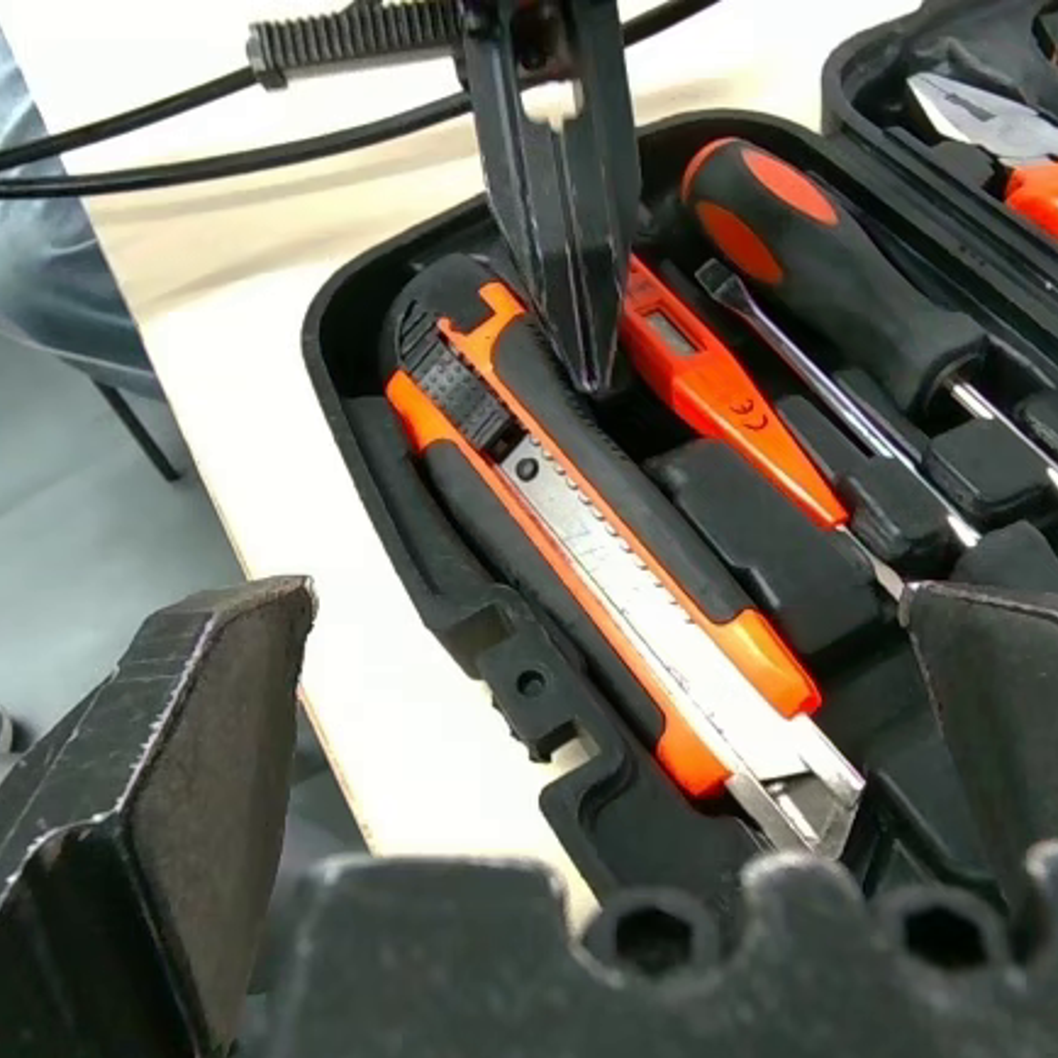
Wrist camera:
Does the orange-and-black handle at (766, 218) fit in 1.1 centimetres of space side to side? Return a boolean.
false
